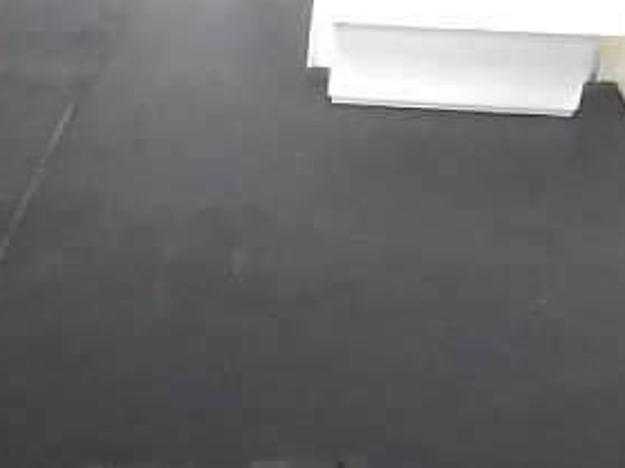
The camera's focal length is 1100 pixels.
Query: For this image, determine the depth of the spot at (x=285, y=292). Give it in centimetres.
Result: Roughly 42.9 cm from the viewpoint.
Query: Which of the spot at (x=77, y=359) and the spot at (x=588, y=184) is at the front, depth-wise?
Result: The spot at (x=77, y=359) is nearer the lens.
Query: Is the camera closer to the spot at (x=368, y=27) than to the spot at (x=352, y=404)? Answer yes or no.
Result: no
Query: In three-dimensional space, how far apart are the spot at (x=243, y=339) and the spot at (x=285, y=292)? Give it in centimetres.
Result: Close to 3.6 cm.
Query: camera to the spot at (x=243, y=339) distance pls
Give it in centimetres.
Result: 40.0 cm from the camera.
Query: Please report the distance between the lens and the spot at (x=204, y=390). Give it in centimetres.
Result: The depth is 37.2 cm.
